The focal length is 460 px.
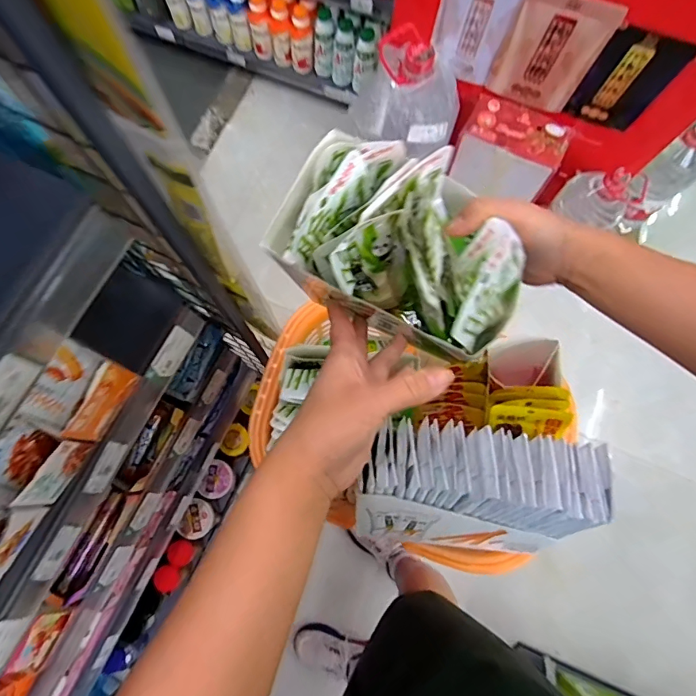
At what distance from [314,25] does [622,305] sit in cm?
136.7

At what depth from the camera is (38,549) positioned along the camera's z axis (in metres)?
0.456

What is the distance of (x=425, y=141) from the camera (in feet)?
3.421

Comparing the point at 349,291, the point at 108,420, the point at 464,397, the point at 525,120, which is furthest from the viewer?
the point at 525,120

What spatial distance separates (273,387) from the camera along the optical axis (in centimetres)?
61.9

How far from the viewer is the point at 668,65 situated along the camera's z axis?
0.917 meters

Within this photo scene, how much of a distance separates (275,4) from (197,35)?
1.153 ft

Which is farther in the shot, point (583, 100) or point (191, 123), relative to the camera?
point (191, 123)

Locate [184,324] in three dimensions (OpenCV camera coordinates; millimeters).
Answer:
(-196, -29, 533)

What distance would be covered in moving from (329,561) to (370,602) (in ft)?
0.489

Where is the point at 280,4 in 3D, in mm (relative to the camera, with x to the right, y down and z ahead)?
(-197, -988, 1267)

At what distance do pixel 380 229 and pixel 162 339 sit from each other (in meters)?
0.326

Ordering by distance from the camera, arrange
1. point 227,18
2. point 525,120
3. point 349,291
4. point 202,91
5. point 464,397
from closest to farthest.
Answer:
point 349,291 < point 464,397 < point 525,120 < point 227,18 < point 202,91

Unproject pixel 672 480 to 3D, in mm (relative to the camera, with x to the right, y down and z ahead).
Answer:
(926, 378, 1383)

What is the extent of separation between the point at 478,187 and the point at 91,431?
1.030m

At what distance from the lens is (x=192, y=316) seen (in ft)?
1.768

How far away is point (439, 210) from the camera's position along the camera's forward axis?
35.0 cm

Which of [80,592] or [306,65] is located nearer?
[80,592]

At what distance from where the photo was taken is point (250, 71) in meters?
1.577

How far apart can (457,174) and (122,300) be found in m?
0.908

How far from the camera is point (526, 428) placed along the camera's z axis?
54.4 centimetres

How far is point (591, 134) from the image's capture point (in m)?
1.118

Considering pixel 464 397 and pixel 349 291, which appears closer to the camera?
pixel 349 291
